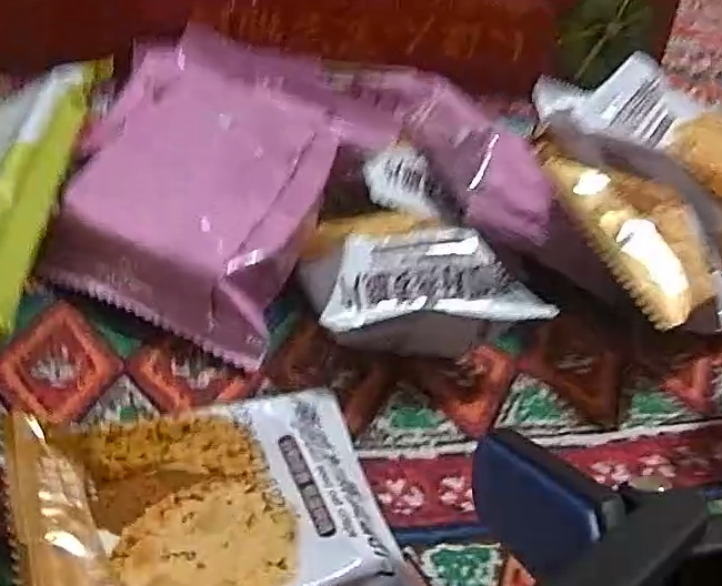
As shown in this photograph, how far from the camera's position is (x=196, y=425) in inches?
6.62

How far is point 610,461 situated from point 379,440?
0.203 feet

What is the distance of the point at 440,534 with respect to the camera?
18.0 cm

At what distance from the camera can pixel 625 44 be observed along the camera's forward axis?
1.251ft

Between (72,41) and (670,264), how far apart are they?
0.809 feet

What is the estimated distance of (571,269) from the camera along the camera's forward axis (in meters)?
0.240

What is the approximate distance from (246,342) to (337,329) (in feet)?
0.082

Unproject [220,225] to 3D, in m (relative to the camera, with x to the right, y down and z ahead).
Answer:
(-0.037, -0.018, 0.214)

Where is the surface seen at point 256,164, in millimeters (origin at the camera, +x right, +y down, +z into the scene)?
(-29, -35, 226)

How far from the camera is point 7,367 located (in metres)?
0.192

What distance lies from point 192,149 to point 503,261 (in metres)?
0.092

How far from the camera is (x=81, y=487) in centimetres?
15.8

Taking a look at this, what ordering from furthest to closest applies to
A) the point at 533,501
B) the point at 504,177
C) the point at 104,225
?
the point at 504,177
the point at 104,225
the point at 533,501

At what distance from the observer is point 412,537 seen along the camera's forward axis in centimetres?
17.8

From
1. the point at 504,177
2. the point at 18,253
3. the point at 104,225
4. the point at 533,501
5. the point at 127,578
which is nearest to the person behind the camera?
the point at 533,501

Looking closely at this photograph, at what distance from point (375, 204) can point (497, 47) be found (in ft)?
0.567

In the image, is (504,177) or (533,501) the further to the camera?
(504,177)

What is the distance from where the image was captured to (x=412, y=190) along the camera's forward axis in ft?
0.763

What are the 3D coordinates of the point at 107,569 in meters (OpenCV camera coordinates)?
(-0.046, 0.053, 0.144)

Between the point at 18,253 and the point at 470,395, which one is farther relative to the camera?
the point at 470,395

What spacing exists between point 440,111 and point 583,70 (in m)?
0.167

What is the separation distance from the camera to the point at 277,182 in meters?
0.224

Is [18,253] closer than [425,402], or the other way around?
[18,253]
